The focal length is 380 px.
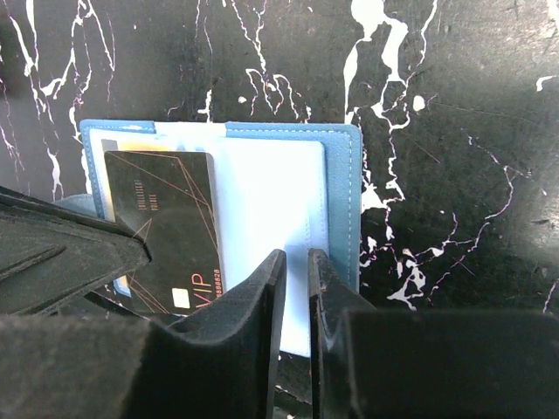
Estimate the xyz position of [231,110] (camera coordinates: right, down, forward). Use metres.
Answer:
(-0.020, -0.042, 0.163)

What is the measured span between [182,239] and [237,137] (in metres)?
0.058

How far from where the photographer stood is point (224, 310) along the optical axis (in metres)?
0.087

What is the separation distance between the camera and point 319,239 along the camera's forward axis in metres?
0.151

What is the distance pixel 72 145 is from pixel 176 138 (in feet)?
0.304

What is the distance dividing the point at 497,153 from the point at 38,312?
0.196 metres

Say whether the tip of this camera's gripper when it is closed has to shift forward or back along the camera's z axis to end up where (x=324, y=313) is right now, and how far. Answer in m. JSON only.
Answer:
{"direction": "back", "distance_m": 0.067}

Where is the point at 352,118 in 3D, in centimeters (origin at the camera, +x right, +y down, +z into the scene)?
(2.6, -3.3, 13.4)

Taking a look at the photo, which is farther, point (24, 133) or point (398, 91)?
point (24, 133)

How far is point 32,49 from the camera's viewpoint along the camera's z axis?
0.749 ft

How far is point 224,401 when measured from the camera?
0.200ft

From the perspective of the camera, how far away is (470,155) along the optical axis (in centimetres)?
11.6

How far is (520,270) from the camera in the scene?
0.116m

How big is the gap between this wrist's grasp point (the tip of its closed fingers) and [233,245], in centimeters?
3.8

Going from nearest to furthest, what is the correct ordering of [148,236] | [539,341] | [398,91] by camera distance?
1. [539,341]
2. [398,91]
3. [148,236]

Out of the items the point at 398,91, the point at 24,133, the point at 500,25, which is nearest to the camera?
the point at 500,25

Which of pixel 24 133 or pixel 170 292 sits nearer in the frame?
pixel 170 292

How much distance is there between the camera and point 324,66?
0.135 metres

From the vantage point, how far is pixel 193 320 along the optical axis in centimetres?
8.1

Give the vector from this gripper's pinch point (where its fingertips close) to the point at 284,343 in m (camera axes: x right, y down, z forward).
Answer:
(-0.004, 0.043, 0.027)

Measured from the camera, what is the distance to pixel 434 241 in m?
0.129

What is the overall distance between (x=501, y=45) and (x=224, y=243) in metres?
0.133

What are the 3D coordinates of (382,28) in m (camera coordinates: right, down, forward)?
(0.034, -0.059, 0.121)

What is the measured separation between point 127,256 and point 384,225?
123 millimetres

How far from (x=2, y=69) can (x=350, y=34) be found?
0.233m

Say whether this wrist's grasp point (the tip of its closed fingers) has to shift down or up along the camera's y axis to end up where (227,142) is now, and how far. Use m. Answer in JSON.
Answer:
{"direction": "up", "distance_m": 0.047}
